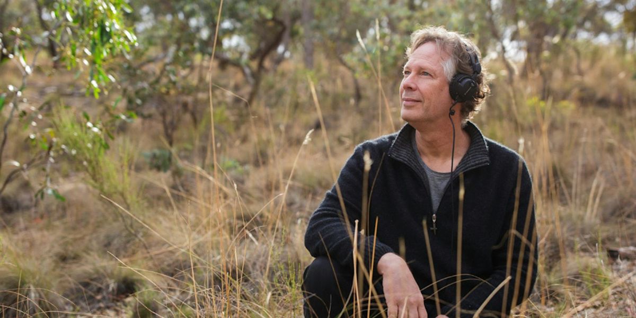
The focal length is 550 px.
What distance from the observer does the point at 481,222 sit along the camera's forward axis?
214 cm

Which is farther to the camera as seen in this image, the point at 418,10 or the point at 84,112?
the point at 418,10

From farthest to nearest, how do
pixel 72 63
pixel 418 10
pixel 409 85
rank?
pixel 418 10 > pixel 72 63 > pixel 409 85

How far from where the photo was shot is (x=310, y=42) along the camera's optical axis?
983 centimetres

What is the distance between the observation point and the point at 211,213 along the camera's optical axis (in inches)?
87.1

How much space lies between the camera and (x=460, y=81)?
214 centimetres

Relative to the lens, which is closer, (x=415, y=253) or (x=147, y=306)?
(x=415, y=253)

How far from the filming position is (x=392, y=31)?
8.52 m

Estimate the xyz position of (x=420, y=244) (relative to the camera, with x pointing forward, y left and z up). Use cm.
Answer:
(218, -41, -34)

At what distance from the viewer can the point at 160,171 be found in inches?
195

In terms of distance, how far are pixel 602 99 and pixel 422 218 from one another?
23.5 feet

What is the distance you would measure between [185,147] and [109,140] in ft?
2.57

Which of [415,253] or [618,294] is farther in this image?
[618,294]

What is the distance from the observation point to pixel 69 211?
14.1 feet

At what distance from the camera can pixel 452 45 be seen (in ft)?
7.26

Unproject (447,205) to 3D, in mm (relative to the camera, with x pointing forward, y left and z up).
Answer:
(2133, -506, -181)

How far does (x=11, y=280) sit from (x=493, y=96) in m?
5.65

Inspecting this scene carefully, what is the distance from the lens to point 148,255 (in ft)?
10.4

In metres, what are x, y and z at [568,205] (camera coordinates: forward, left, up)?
(4.14, -1.90, -0.35)

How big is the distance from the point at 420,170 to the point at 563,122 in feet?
16.9

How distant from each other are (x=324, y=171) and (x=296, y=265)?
190 centimetres

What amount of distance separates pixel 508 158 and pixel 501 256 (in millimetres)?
393

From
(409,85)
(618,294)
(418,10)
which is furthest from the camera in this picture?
(418,10)
